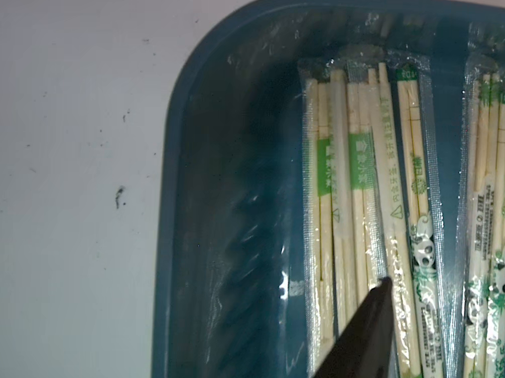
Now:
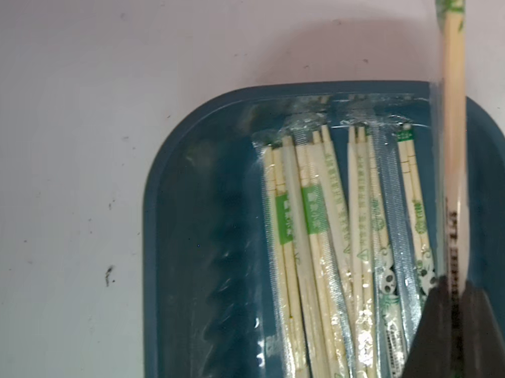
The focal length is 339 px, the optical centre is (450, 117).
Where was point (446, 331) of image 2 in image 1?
on the gripper
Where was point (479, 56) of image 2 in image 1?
out of view
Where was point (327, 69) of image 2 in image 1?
out of view
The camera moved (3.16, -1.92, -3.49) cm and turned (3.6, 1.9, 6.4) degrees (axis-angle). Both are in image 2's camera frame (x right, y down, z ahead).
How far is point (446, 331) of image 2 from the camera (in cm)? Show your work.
Same point in image 1: it moves with the camera, so can't triangulate
Depth by eye ≈ 7.7 cm
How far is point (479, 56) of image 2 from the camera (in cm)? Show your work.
Same point in image 1: out of view, so can't triangulate
Depth by eye ≈ 22.1 cm
